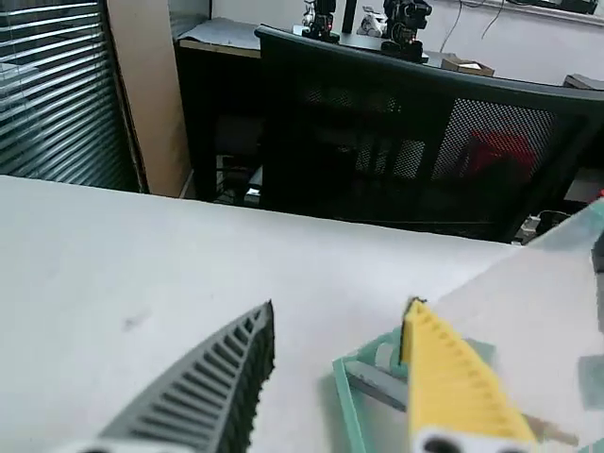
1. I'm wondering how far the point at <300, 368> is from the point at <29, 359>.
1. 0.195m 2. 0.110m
1. 0.195m
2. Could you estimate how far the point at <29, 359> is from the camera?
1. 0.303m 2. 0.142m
1. 0.303m
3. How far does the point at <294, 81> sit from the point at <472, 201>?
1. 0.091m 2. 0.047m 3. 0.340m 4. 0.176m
3. 0.340m
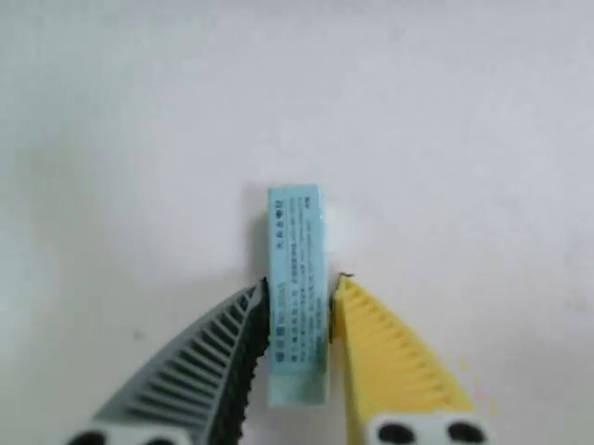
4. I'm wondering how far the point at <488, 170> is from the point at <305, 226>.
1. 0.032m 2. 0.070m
2. 0.070m
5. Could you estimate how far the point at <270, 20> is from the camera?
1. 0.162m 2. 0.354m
1. 0.162m
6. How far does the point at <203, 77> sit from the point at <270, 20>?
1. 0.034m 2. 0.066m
1. 0.034m
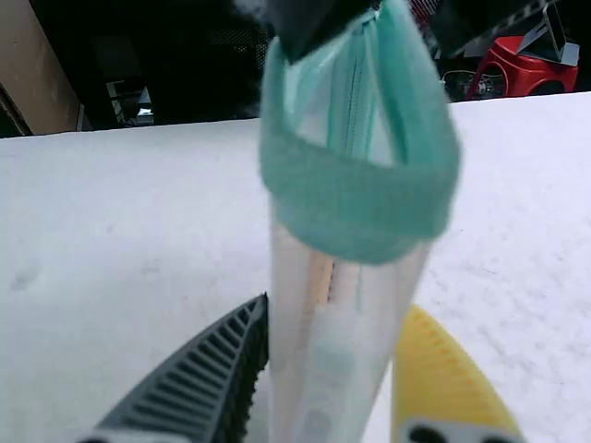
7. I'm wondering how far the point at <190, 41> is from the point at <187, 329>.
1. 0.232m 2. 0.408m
2. 0.408m
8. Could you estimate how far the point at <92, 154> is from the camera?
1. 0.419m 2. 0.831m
1. 0.419m
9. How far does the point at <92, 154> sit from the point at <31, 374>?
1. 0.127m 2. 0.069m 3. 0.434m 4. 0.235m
4. 0.235m
